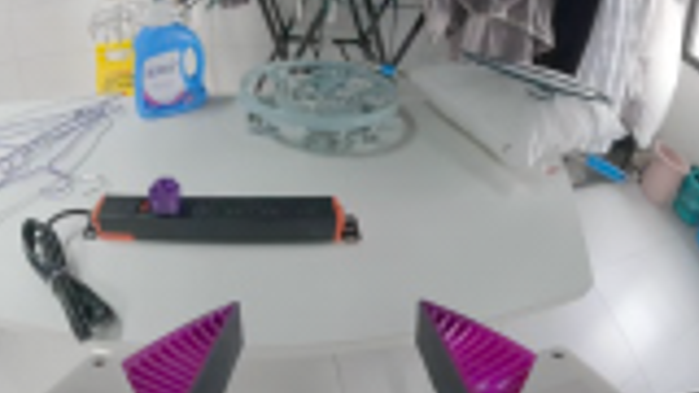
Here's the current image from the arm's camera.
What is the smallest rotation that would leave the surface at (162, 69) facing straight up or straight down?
90 degrees
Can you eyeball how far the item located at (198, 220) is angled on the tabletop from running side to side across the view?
13 degrees
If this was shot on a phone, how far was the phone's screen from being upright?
37 degrees
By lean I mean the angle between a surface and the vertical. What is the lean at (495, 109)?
49 degrees
